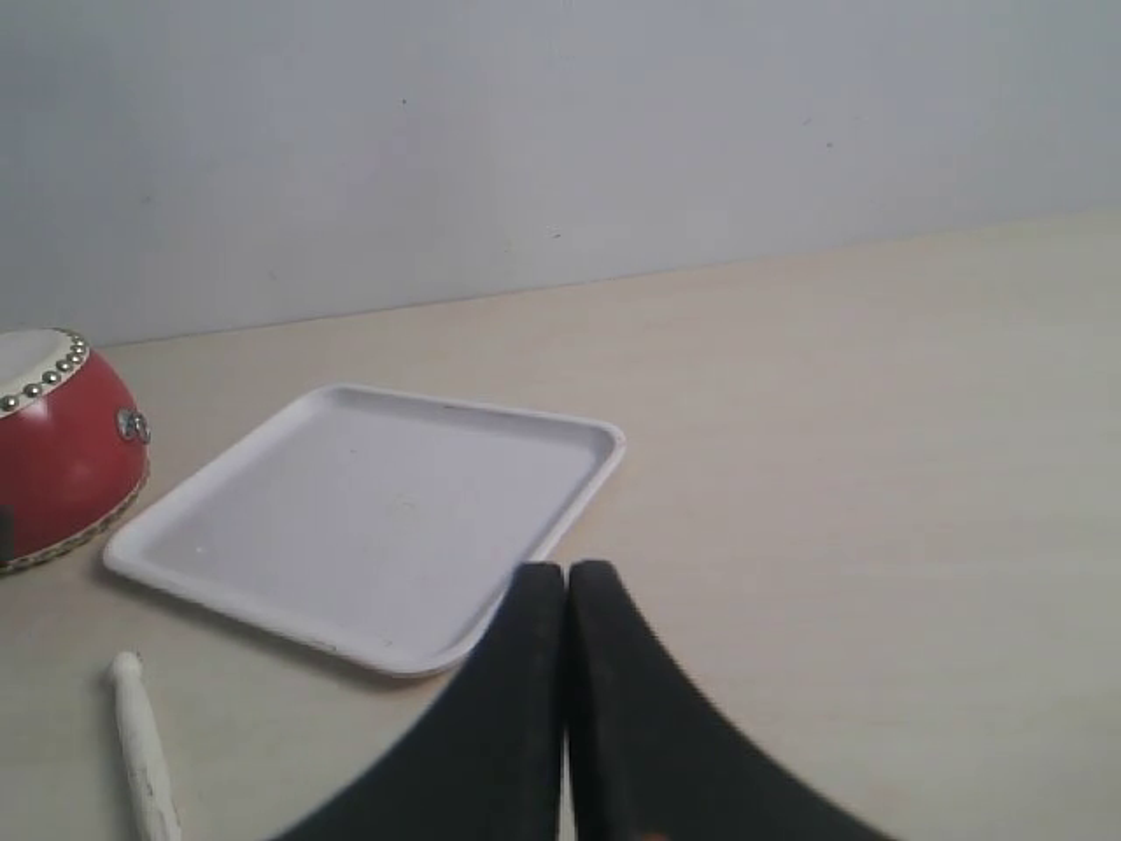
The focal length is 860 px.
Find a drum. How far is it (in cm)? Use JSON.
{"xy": [72, 424], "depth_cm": 51.3}
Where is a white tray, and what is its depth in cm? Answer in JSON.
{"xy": [363, 530], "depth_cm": 48.0}
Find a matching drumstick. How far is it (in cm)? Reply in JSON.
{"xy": [149, 784], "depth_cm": 35.4}
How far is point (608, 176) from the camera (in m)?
0.66
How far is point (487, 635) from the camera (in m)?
0.10
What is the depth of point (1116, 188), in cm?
62.6
